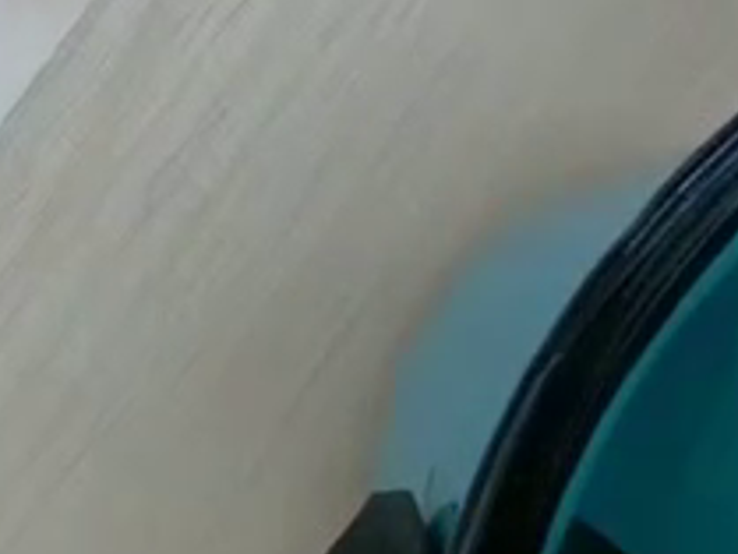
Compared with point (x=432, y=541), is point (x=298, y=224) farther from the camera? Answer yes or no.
Yes.
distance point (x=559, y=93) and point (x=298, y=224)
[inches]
1.6
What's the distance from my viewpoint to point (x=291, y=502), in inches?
6.1
